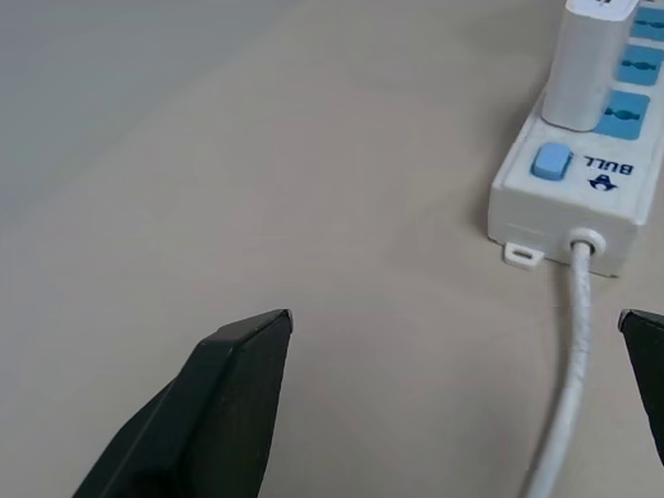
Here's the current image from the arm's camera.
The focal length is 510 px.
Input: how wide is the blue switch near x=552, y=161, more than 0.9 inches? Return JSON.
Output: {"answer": false}
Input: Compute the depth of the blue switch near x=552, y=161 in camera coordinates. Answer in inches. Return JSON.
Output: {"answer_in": 7.4}
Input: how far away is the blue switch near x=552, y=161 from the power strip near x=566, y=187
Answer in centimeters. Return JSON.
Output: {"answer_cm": 1.2}
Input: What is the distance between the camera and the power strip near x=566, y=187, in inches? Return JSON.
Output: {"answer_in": 7.3}
